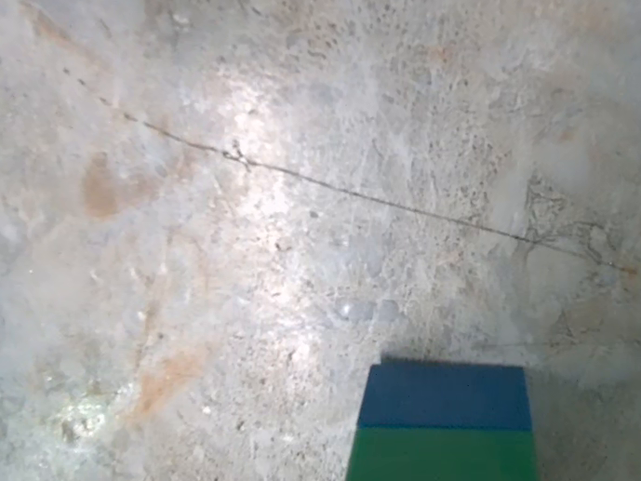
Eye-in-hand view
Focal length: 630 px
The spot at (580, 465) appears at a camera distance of 5.0in.
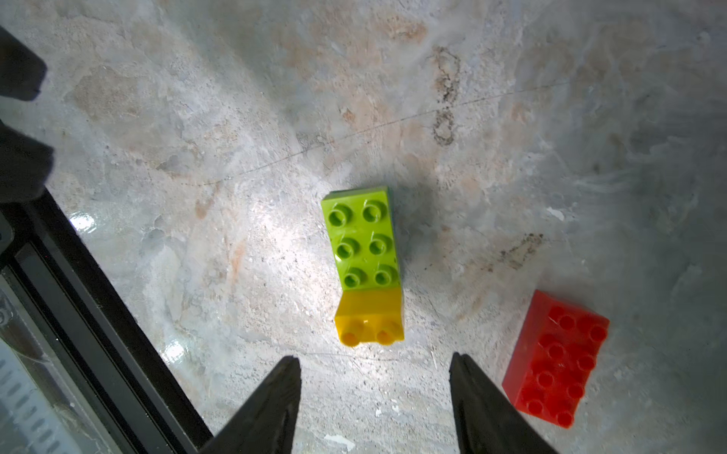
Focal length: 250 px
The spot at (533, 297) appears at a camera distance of 6.3in.
